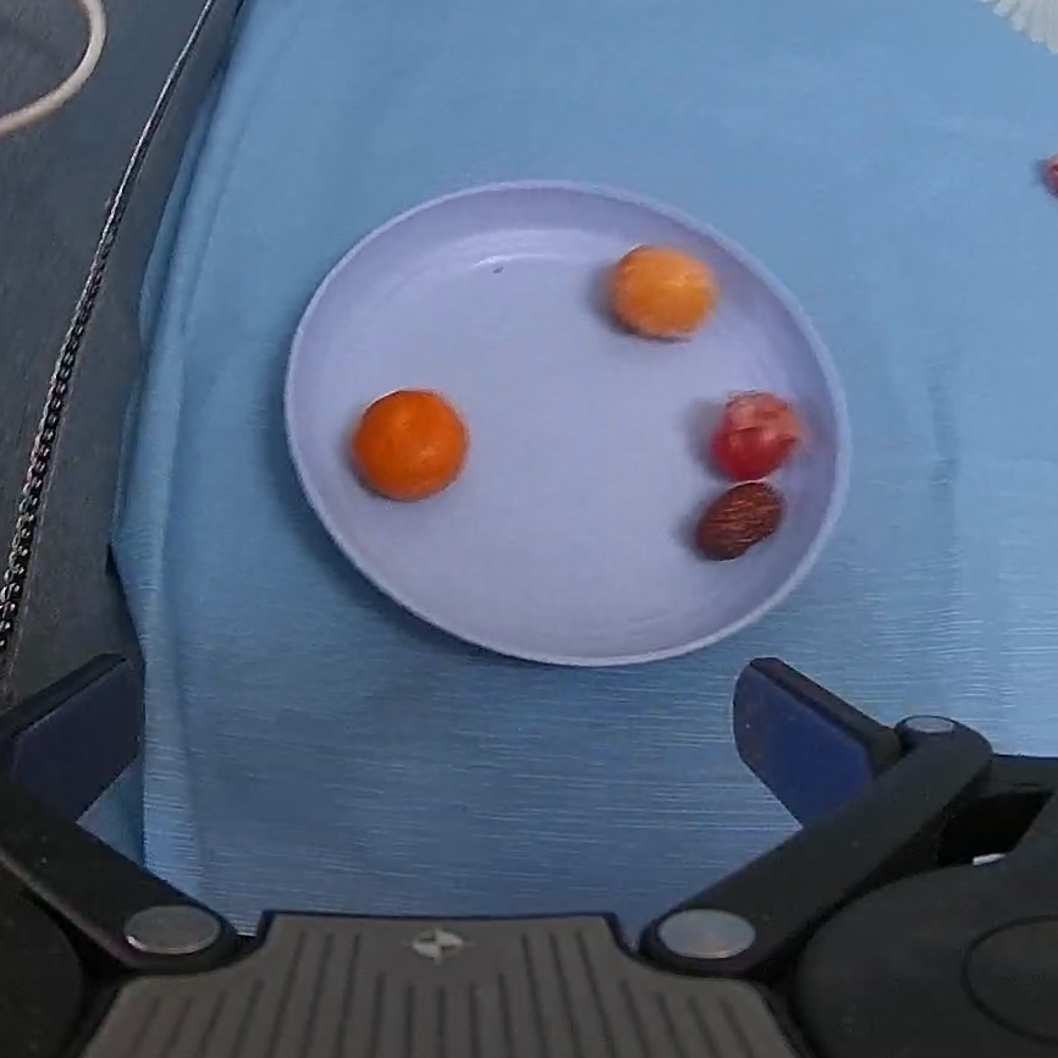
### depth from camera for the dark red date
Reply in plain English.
From where the picture was taken, the dark red date is about 29.4 centimetres away.

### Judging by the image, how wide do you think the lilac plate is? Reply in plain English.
The lilac plate measures 19.8 centimetres across.

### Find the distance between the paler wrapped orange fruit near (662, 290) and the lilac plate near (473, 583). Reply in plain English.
The real-world distance between the paler wrapped orange fruit near (662, 290) and the lilac plate is approximately 13.3 centimetres.

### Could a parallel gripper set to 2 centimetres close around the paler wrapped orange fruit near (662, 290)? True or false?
False

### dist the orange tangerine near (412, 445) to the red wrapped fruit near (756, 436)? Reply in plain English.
The Euclidean distance from the orange tangerine to the red wrapped fruit near (756, 436) measures 12.1 centimetres.

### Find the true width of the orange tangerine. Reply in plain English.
A grasp on the orange tangerine requires a jaw opening of about 3.9 centimetres.

